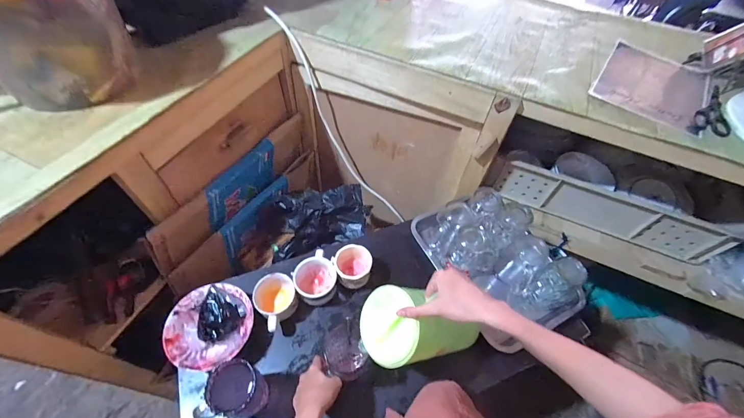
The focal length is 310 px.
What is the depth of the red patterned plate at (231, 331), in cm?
60.0
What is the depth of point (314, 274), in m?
0.631
